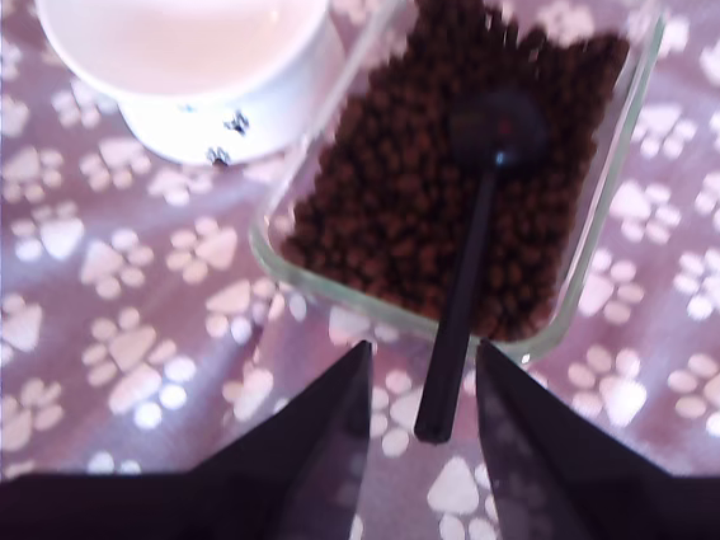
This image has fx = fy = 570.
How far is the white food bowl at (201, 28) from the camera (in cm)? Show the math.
Physical span ~ 13.1 cm
Opposite edges: (53, 47), (340, 47)
Apparent span = 340 - 53 = 287 px
Depth = focal length * physical span / apparent span = 570 * 13.1 / 287 = 26.0 cm
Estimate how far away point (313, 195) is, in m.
0.23
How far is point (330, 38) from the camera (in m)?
0.30
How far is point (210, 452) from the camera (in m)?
0.23
